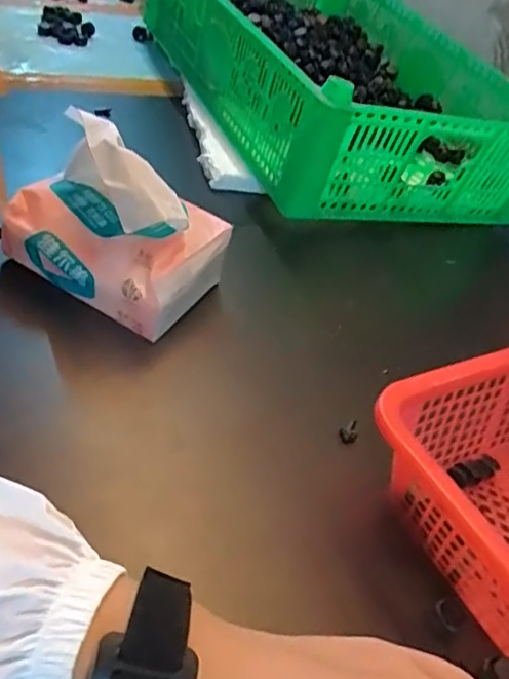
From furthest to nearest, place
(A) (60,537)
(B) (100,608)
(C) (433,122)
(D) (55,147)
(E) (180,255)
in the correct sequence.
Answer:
(D) (55,147) → (C) (433,122) → (E) (180,255) → (A) (60,537) → (B) (100,608)

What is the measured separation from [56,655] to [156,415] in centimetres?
17.1

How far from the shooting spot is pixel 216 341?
1.484ft

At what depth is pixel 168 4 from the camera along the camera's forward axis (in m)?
0.750

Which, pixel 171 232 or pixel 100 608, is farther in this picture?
pixel 171 232

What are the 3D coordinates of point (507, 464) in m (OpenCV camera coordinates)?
(0.159, 0.080, 0.409)

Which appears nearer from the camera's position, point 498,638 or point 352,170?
point 498,638

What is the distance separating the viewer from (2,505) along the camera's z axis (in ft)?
0.808

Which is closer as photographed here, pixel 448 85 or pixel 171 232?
pixel 171 232

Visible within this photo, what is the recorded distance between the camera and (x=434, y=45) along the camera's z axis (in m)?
0.766

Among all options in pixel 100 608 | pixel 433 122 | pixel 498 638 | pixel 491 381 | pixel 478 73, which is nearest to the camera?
pixel 100 608

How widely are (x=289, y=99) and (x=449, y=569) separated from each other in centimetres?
39.4

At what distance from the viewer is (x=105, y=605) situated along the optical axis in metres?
0.224

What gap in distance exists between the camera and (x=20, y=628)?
21.1cm

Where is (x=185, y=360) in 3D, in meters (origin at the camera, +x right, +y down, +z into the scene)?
(-0.048, 0.015, 0.421)

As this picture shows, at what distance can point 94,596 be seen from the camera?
0.739ft

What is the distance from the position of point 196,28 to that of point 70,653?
672 mm

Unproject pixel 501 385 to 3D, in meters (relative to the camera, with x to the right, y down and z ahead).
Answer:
(0.143, 0.028, 0.380)

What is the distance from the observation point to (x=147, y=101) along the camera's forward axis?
68.8 cm

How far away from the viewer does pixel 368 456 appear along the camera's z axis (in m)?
0.392

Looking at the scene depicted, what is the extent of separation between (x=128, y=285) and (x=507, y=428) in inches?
10.11

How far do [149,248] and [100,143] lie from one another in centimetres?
7.1

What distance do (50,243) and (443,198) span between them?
384mm
